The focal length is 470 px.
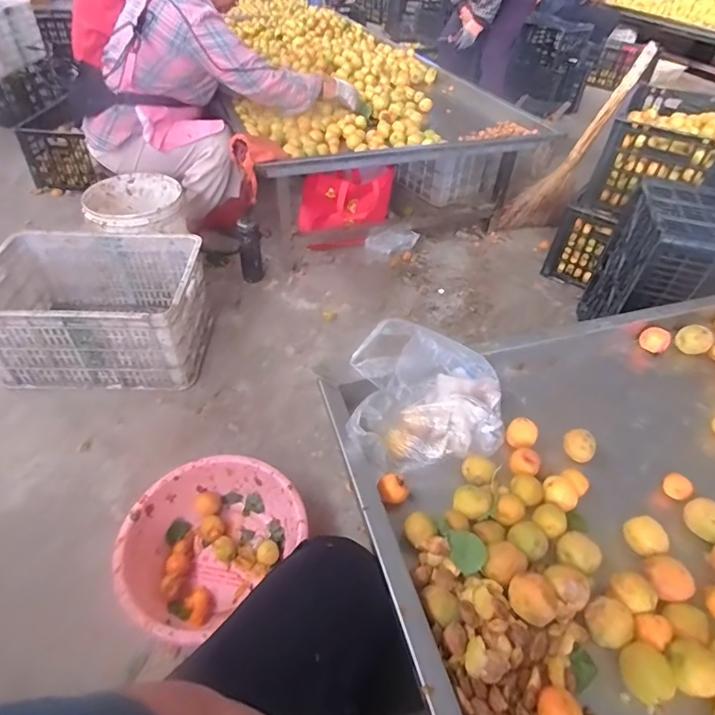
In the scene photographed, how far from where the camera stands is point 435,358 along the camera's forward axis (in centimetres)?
72.0

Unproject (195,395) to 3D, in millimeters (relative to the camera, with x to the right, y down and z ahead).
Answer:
(-427, 99, 1238)

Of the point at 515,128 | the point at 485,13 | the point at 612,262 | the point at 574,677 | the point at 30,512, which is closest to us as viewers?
the point at 574,677

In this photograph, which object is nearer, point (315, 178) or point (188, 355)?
point (188, 355)

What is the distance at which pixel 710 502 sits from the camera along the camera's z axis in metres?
0.627

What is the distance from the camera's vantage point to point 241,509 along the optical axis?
1.031 meters

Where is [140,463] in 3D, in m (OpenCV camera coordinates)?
(-0.503, 0.242, 1.092)

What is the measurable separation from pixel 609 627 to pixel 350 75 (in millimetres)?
1914

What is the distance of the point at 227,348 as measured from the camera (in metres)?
1.364

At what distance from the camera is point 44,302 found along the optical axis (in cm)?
134.3

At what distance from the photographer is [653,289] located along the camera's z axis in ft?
3.672

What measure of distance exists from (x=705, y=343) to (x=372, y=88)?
1.432 m

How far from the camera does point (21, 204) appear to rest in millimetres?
1899

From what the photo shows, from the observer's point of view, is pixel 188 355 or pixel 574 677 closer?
pixel 574 677

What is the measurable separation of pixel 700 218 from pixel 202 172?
1420 mm

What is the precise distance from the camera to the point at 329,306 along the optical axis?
1.522 m

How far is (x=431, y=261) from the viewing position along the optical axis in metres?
1.730

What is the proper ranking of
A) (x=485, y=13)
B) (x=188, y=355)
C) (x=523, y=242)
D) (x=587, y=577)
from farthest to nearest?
(x=485, y=13) → (x=523, y=242) → (x=188, y=355) → (x=587, y=577)

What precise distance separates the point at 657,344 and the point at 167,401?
1.101m

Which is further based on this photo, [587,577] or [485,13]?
[485,13]

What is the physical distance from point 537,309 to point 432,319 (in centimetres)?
36.0

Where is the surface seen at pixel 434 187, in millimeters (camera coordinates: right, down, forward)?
(333, -742, 2011)

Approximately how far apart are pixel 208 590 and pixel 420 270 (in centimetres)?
119.3
